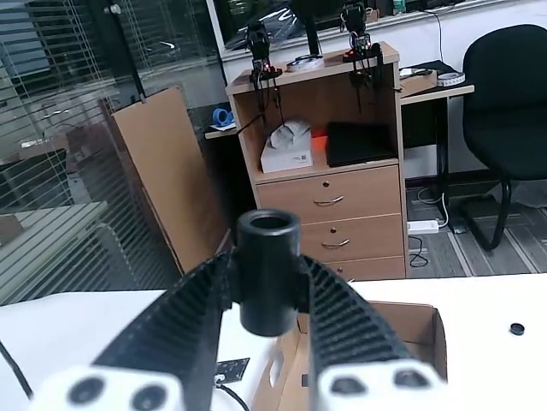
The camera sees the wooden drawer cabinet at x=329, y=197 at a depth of 158.7 centimetres.
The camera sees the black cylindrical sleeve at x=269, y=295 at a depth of 13.3 centimetres.
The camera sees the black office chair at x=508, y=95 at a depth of 224.5 centimetres.
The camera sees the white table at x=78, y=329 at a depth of 69.5 centimetres.
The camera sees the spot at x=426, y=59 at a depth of 238.0 centimetres.
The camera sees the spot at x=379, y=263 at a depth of 174.9 centimetres.
